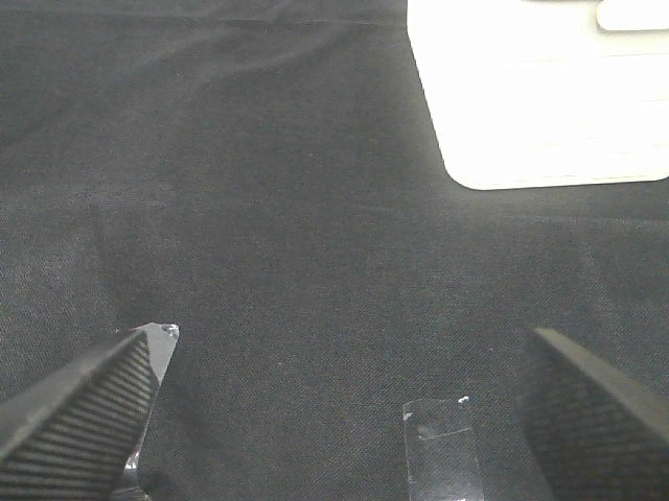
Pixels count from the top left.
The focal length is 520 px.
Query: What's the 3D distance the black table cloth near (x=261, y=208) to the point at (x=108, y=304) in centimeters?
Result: 14.9 cm
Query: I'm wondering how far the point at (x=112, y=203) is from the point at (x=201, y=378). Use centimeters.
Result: 19.6 cm
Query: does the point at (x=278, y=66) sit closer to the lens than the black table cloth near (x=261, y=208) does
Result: No
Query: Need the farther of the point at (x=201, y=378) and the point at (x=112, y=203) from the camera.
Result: The point at (x=112, y=203)
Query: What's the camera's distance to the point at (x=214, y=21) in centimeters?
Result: 66.5 cm
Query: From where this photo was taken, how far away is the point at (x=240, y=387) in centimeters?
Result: 36.8 cm
